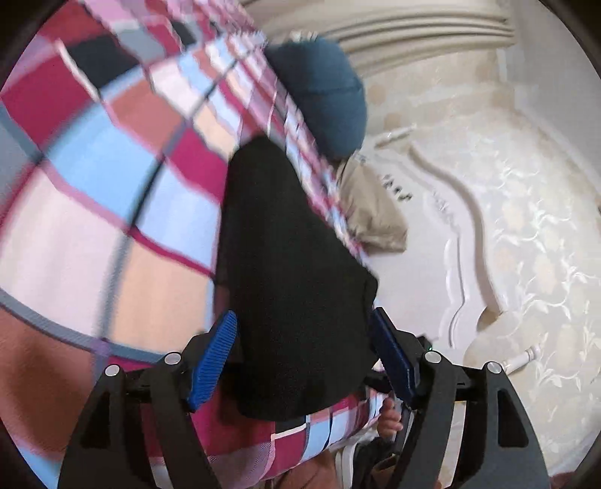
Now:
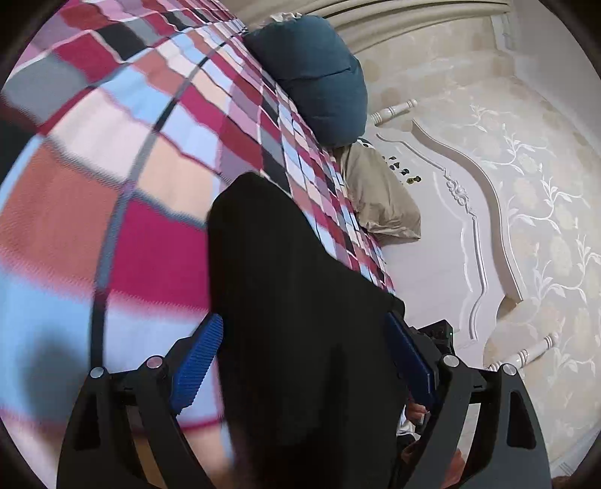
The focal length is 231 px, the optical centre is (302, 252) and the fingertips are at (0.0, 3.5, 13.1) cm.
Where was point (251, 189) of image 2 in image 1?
[262, 145]
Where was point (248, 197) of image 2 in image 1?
[260, 148]
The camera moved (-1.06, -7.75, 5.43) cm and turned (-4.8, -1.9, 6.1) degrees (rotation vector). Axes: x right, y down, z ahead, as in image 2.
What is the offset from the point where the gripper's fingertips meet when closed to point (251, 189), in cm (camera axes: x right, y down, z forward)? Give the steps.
Same point in image 1: (262, 145)
Lens distortion: too large to triangulate
Estimated depth ≈ 15.0 cm
Right of the camera ≈ -3.5 cm
Down from the camera ≈ -4.3 cm
Offset = (right, down, depth) - fingertips = (-3.5, -4.3, 15.0) - (0.0, 3.5, 13.1) = (-3.5, -7.8, 1.9) cm
Between the fingers? no
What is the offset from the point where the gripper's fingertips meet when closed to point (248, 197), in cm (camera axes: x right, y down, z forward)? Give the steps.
Same point in image 1: (260, 148)
Lens distortion: too large to triangulate
Estimated depth ≈ 14.6 cm
Right of the camera ≈ -3.6 cm
Down from the camera ≈ -3.6 cm
Offset = (right, down, depth) - fingertips = (-3.6, -3.6, 14.6) - (0.0, 3.5, 13.1) = (-3.6, -7.1, 1.5) cm
Between the fingers? no
